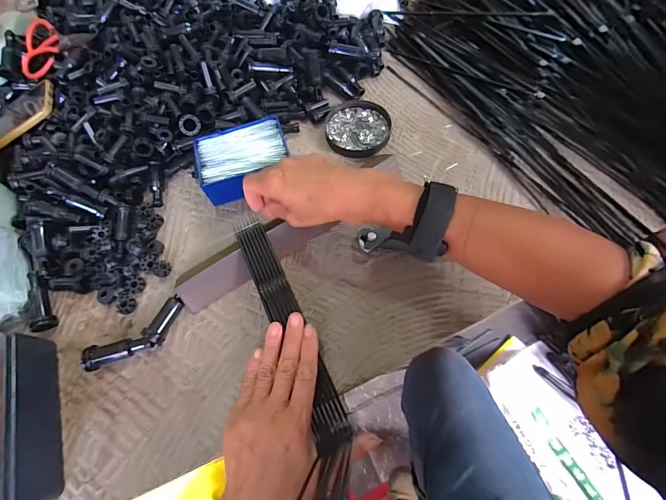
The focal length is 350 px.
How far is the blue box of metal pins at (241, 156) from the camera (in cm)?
43.4
